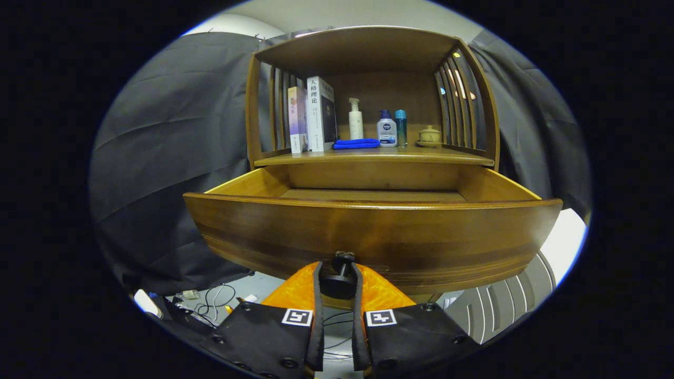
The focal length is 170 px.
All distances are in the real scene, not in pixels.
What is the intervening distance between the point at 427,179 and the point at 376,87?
45.3cm

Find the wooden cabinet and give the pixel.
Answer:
(476,95)

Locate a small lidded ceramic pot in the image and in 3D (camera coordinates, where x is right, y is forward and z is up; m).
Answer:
[429, 136], at (0.273, 0.457, 0.215)

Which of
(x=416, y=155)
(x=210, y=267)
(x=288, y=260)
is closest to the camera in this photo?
(x=288, y=260)

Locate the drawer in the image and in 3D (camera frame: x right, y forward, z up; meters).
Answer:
(368, 237), at (0.022, 0.136, -0.038)

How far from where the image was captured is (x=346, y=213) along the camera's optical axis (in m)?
0.13

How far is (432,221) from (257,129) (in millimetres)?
433

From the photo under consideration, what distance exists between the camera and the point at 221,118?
69.2 centimetres

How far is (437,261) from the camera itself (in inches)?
5.23

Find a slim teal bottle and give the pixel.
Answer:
(401,127)

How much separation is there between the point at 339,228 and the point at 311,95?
1.489ft

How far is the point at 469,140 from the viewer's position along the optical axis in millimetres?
347

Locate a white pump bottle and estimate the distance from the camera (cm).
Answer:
[356,120], 50.3 cm

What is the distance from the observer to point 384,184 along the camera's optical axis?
0.43m

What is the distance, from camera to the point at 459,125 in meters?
0.37

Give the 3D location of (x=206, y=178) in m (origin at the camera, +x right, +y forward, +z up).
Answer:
(-0.704, 0.688, 0.109)

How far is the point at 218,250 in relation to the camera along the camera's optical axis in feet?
0.75

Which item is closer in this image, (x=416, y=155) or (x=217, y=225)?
(x=217, y=225)

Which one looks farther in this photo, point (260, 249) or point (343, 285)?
point (260, 249)

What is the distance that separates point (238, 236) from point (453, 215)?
22.9 centimetres

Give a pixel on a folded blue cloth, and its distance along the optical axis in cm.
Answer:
[356,142], 48.2 cm

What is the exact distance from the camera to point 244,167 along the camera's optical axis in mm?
844

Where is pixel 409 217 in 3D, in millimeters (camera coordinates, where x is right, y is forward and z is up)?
(50, 120, -18)
